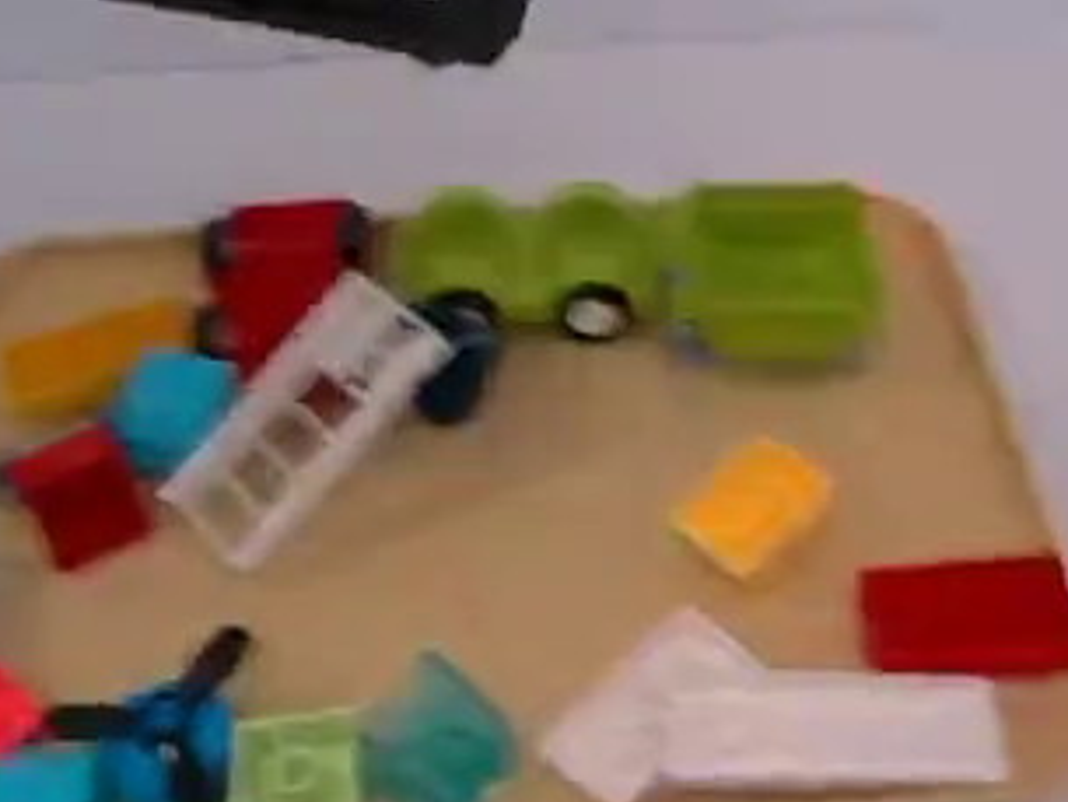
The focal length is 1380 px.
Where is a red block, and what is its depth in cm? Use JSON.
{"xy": [971, 618], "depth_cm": 40.9}
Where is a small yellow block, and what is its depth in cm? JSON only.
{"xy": [758, 506], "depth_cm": 43.9}
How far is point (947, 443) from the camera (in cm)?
48.3
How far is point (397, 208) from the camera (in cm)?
57.5
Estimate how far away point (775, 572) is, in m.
0.44
